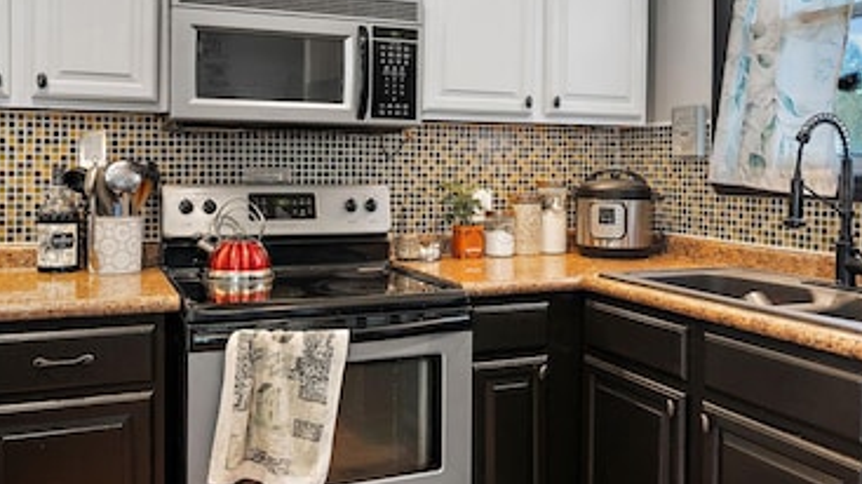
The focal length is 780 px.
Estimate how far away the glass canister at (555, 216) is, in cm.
298.4
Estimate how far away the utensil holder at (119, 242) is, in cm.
230.1
